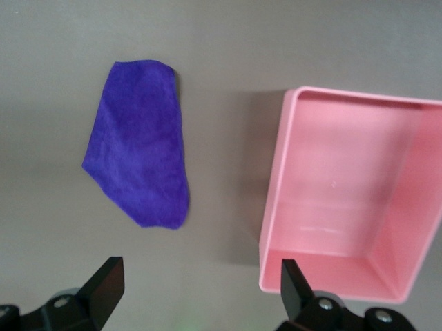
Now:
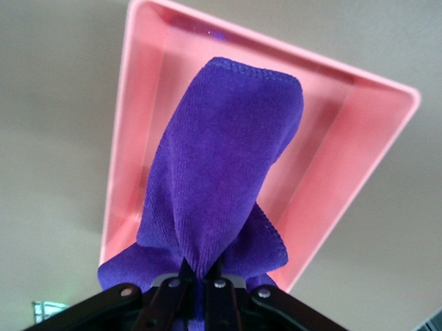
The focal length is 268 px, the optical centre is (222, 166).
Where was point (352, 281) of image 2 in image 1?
out of view
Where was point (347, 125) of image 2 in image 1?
[426, 138]
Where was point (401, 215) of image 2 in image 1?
out of view
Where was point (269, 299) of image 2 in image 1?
on the gripper
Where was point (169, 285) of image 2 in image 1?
on the gripper
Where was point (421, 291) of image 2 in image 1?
out of view
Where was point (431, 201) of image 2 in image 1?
out of view
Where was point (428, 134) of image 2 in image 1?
out of view
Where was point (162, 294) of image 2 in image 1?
on the gripper
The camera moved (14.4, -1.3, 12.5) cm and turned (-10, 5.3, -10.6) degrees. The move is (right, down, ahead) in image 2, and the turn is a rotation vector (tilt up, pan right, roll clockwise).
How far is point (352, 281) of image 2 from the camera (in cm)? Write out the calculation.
In image 1: out of view, so can't triangulate
Estimated depth ≈ 48.3 cm
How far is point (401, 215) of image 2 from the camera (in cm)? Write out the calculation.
In image 1: out of view, so can't triangulate
Estimated depth ≈ 40.3 cm
